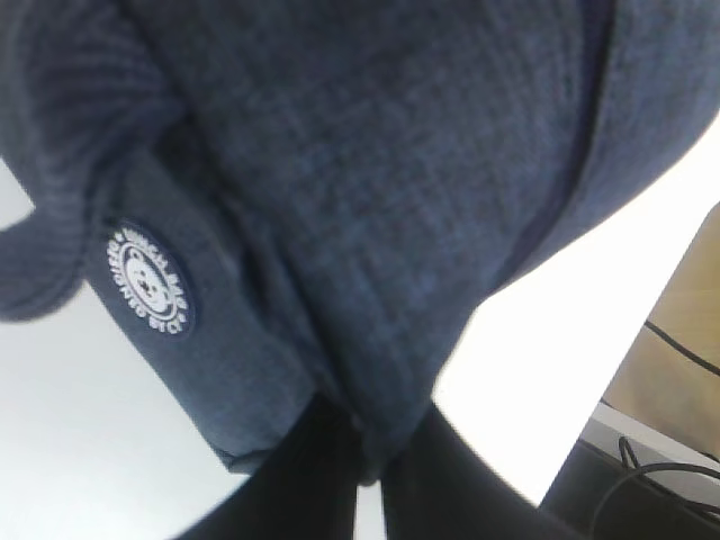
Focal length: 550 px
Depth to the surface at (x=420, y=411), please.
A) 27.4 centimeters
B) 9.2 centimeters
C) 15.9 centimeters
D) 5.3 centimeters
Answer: B
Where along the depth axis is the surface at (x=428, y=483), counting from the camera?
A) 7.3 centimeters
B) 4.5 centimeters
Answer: A
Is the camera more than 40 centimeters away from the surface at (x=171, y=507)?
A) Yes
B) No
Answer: B
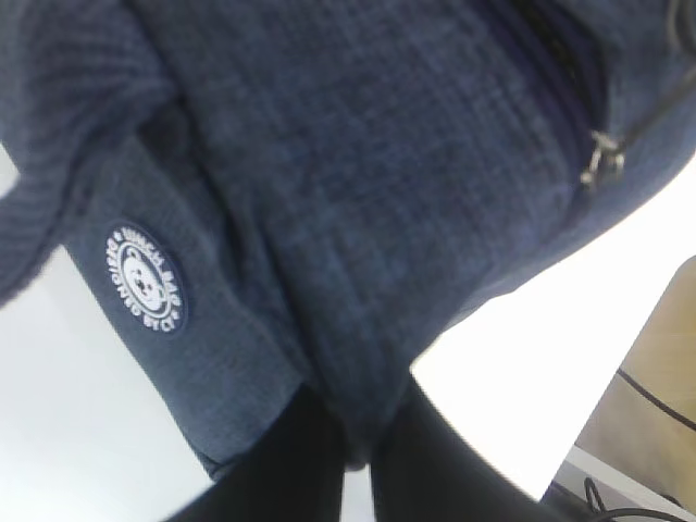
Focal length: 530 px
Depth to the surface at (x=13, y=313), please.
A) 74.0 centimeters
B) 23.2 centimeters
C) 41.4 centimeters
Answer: B
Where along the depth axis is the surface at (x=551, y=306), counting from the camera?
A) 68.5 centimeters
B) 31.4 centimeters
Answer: B
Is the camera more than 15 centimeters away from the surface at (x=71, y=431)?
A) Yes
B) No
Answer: A
